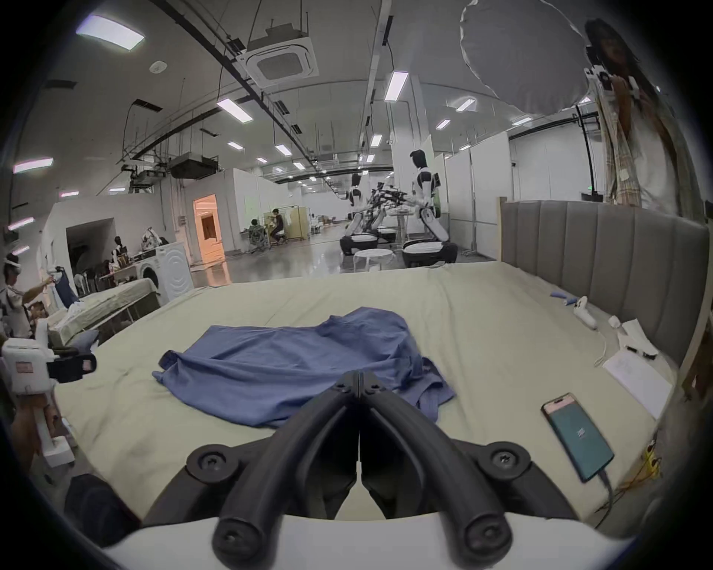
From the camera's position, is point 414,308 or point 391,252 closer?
point 414,308

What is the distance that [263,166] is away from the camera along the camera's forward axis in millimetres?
7332

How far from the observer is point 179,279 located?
219.9cm

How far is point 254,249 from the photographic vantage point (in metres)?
6.47

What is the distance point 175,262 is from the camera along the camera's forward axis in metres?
2.11

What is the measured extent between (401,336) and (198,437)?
0.43 m

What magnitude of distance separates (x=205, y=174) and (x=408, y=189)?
22.531 feet

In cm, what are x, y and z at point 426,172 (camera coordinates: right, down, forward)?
(83.1, -134.0, 218.0)

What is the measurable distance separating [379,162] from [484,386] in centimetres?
906.9

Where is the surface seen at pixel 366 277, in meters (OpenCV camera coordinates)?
(0.048, -0.041, 1.023)

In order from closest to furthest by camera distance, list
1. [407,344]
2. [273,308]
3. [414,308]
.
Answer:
1. [407,344]
2. [414,308]
3. [273,308]

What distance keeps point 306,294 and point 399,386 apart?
61.0cm

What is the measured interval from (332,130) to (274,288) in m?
9.03

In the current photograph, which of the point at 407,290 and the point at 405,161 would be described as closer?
the point at 407,290

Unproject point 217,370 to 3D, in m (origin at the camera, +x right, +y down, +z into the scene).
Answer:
(-0.286, 0.177, 0.353)

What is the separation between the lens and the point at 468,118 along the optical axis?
6.03m

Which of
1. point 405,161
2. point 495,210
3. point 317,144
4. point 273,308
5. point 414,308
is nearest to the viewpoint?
point 414,308

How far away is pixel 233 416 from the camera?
0.26 metres

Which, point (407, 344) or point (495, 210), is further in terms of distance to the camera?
point (495, 210)

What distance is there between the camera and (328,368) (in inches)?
15.23

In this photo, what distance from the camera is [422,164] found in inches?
90.40

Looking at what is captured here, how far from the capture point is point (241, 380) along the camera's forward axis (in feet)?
1.13

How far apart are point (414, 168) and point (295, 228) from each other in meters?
4.74
